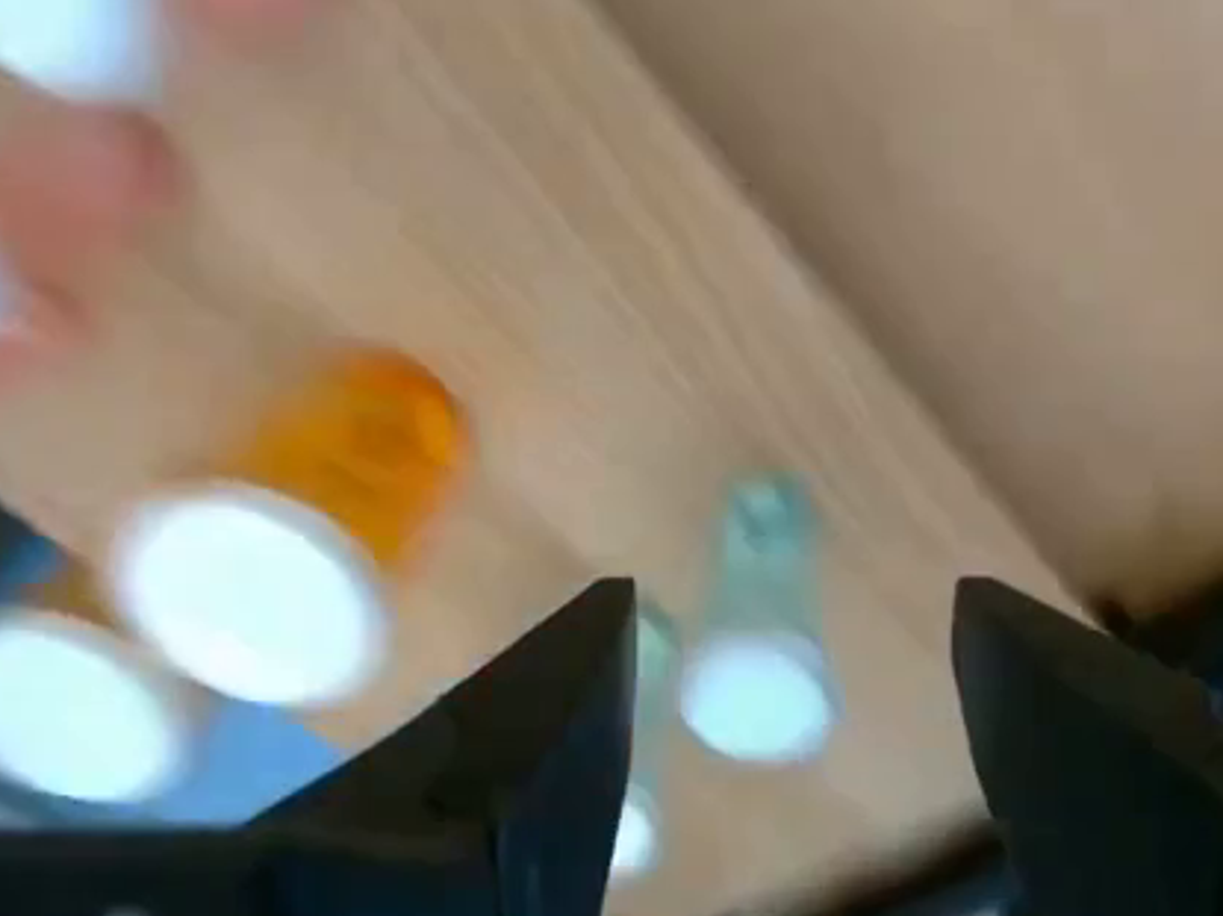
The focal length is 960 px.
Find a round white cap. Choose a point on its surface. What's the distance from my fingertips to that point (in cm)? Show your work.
Where the fingertips would meet: at (818, 614), depth ≈ 10.9 cm
Round white cap: at (246, 590), depth ≈ 16.6 cm
Ahead = object depth − fingertip depth = 16.6 − 10.9 = 5.7 cm
Right of the fingertips ≈ -9.4 cm
Down from the fingertips ≈ 0.6 cm
Straight-line distance = √(ahead² + right² + down²) = √(5.7² + (-9.4)² + 0.6²) = 11.0 cm
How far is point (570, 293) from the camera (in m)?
0.205
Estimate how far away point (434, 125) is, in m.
0.189
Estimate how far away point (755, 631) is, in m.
0.180
